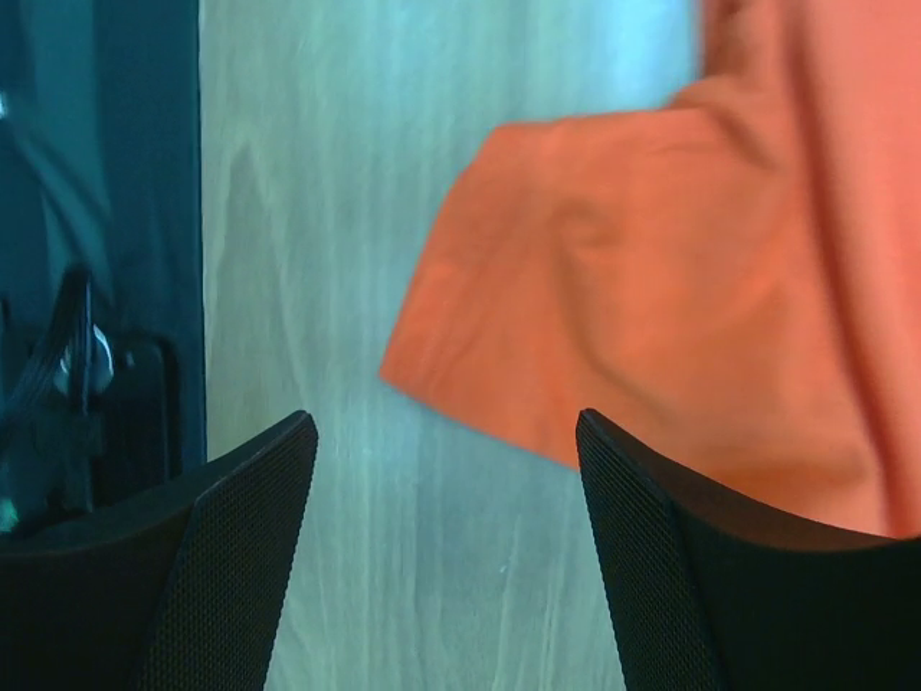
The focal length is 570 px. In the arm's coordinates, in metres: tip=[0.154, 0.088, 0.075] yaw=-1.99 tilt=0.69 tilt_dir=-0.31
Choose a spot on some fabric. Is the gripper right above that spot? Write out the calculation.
Fabric: at (688, 269)
Where the gripper would land: (465, 370)
Gap right in the picture ≈ 0.075 m
Gap up in the picture ≈ 0.037 m
Picture right, in the arm's axes = (cos(yaw), sin(yaw)) = (cos(-1.99), sin(-1.99)) = (-0.407, -0.913)
Picture up, in the arm's axes = (-sin(yaw), cos(yaw)) = (0.913, -0.407)
Move = gap right * picture right + gap up * picture up = 0.075 * (-0.407, -0.913) + 0.037 * (0.913, -0.407) = (0.003, -0.084) m
Goal = tip + move = (0.154, 0.088) + (0.003, -0.084) = (0.157, 0.004) m
Length of the move = sqrt(0.003^2 + (-0.084)^2) = 0.084 m
Lined up (within 0.02 m)? 0.084 >= 0.02, so no
